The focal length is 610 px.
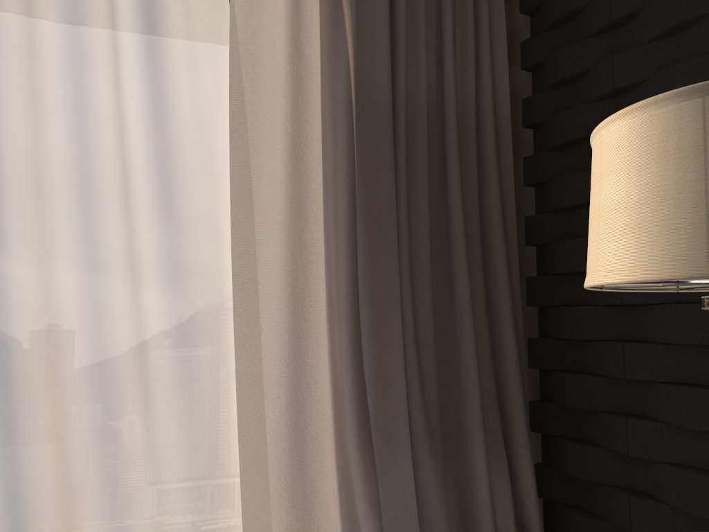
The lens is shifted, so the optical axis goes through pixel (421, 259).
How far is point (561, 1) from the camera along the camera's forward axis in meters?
1.89

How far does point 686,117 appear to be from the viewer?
27.9 inches

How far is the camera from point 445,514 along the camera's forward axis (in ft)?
5.49

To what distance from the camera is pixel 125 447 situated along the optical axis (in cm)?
133

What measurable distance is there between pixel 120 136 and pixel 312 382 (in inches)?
29.0

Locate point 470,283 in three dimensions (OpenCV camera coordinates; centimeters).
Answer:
(15, 7, 184)

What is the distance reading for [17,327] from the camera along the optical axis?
122 centimetres

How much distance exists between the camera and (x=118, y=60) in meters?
1.42

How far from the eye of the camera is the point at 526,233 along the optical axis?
2.00 meters

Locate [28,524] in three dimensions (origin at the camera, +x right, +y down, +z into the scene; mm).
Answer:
(-786, 528, 1216)

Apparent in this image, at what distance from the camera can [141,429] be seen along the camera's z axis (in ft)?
4.47

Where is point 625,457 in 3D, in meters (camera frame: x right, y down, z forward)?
(0.56, 0.54, 1.66)

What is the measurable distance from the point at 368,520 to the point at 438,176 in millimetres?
1046

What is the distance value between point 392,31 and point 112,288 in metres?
1.12

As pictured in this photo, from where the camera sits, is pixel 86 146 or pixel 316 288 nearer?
pixel 86 146

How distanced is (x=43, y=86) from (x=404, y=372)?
110 cm

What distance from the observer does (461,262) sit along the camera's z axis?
1.84 meters

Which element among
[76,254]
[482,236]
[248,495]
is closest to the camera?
[76,254]

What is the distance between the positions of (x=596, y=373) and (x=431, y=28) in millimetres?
1227

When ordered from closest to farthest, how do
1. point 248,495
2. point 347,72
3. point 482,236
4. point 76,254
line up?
1. point 76,254
2. point 248,495
3. point 347,72
4. point 482,236

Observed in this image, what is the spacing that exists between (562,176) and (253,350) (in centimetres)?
104

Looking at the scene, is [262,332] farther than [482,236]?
No

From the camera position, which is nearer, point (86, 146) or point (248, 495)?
point (86, 146)
